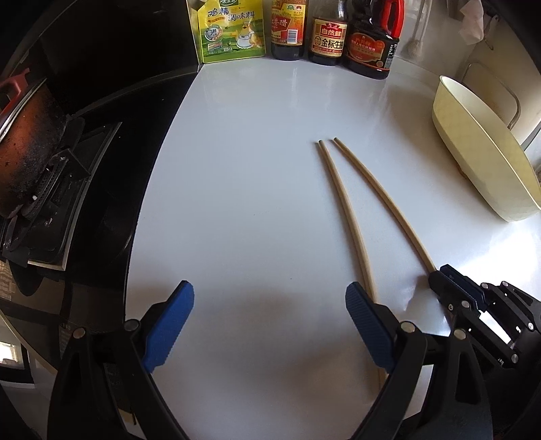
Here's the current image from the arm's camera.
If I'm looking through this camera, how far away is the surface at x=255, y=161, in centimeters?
18.7 centimeters.
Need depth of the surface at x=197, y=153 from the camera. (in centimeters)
19.4 centimeters.
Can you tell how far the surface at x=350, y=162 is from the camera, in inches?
7.4 inches.
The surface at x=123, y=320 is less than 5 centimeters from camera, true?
Nope.
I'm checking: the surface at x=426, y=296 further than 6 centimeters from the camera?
Yep.
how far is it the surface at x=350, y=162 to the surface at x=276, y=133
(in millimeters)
82 millimeters.
